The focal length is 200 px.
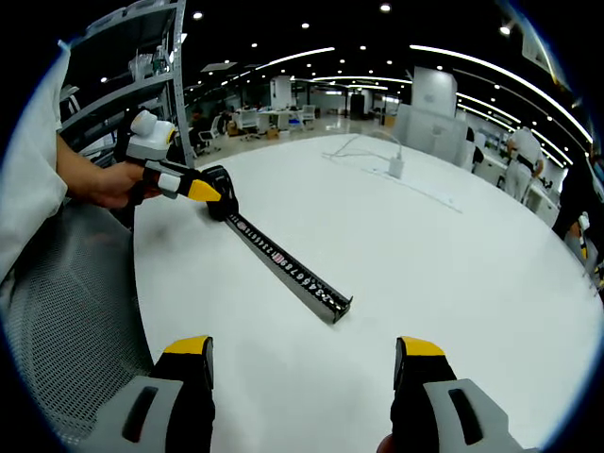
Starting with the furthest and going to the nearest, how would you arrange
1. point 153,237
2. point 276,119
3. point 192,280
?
1. point 276,119
2. point 153,237
3. point 192,280

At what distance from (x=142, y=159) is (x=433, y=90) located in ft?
16.061

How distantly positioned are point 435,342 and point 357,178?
1.236 ft

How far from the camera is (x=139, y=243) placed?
0.909 ft

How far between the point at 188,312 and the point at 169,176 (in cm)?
18.7

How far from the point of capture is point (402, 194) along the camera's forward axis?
15.08 inches

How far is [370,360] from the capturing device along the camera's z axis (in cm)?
14.8

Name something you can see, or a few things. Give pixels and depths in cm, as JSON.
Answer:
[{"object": "blade", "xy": [283, 259], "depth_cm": 23.5}, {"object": "case", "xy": [219, 190], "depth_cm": 29.8}]

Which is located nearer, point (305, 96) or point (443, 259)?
point (443, 259)

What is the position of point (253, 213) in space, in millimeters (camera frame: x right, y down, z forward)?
(-86, -43, 327)

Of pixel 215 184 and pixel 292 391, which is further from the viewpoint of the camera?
pixel 215 184

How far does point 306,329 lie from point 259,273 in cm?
9.0

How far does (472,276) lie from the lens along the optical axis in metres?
0.210

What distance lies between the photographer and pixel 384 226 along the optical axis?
0.296 meters

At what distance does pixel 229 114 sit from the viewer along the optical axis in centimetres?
405.8

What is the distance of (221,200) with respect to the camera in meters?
0.304

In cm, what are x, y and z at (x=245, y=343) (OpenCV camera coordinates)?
(-5.4, 9.7, 16.1)

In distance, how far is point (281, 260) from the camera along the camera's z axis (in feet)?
0.768
